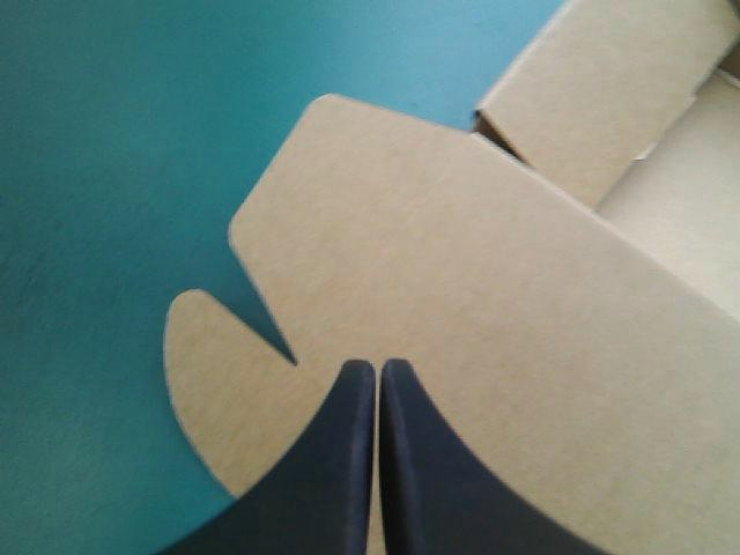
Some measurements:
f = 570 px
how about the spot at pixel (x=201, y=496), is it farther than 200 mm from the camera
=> Yep
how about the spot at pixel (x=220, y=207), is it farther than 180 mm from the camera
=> Yep
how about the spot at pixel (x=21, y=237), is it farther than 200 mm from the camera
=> Yep
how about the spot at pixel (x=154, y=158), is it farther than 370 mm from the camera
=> Yep
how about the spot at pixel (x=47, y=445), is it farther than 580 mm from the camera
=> Nope
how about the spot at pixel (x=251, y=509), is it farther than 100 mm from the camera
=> Nope
